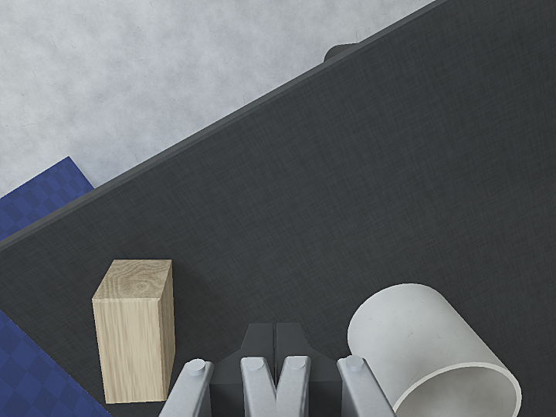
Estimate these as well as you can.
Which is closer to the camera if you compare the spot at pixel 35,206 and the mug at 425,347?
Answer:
mug at 425,347
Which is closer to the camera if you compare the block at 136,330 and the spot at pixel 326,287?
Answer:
block at 136,330
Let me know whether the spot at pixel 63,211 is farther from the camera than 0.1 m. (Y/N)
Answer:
Y.
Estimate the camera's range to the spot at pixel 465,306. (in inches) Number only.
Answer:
11.2
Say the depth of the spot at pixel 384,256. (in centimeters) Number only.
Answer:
26.0
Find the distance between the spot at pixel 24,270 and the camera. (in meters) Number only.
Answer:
0.232
